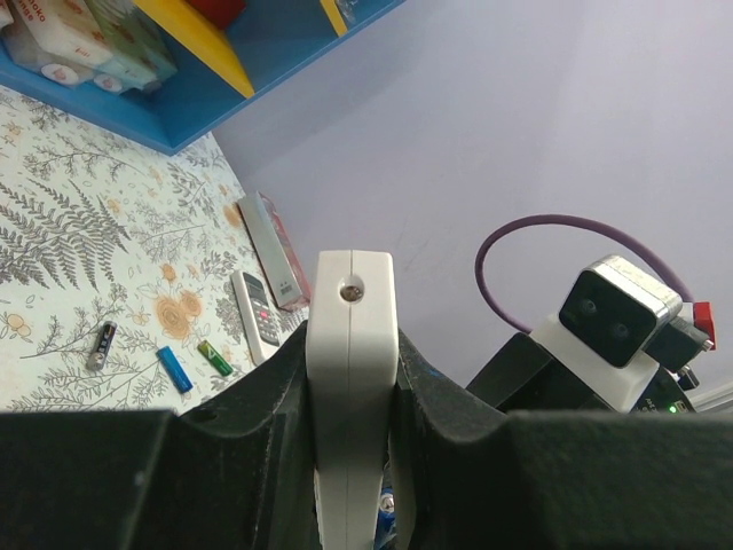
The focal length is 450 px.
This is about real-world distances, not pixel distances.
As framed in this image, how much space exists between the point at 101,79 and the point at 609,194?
2.424 feet

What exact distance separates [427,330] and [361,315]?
0.730 m

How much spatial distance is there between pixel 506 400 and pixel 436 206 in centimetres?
60.3

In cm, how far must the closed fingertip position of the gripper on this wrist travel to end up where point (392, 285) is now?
5.0

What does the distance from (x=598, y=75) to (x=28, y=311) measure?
816 mm

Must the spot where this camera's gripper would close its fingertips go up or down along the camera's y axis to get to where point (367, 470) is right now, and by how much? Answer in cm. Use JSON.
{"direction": "down", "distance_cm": 3.2}

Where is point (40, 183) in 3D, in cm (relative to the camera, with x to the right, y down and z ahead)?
(-25.3, -7.6, 35.5)

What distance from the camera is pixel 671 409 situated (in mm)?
249

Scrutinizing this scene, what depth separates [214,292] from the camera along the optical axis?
520 millimetres

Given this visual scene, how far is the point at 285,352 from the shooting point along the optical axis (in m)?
0.114

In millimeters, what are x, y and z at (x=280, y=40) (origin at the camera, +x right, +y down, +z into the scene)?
(-94, -289, 541)

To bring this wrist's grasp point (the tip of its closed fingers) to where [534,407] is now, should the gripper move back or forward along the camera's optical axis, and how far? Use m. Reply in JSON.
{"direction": "forward", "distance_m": 0.074}

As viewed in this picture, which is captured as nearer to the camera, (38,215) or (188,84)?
(38,215)

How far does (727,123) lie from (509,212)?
1.153 feet

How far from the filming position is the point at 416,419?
0.076 meters

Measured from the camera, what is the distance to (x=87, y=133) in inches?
17.52

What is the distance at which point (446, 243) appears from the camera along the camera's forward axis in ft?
2.581

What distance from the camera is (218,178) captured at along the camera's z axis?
27.80 inches

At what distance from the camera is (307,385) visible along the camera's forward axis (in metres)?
0.099

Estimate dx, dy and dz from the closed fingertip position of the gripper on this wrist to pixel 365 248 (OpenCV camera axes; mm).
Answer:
(17, -74, 661)

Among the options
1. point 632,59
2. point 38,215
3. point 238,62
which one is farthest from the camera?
point 632,59

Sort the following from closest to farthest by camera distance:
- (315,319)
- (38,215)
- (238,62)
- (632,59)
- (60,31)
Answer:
(315,319) → (38,215) → (60,31) → (238,62) → (632,59)

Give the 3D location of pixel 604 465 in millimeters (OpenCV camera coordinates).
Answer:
(17, 13, 31)

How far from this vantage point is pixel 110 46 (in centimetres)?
42.7

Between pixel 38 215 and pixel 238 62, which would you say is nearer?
pixel 38 215

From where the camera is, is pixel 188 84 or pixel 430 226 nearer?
pixel 188 84

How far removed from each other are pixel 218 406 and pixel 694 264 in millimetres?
867
